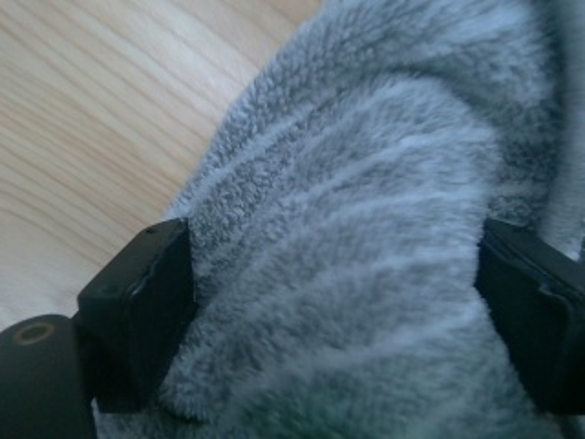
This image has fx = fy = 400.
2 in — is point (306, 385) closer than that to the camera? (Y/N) N
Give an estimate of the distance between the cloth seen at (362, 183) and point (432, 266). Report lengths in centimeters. 2.2 cm
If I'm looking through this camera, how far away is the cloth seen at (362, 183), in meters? 0.085 m
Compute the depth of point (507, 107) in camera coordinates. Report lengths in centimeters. 8.8 cm
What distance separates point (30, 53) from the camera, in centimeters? 12.4 cm
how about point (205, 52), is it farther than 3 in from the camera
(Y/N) Y
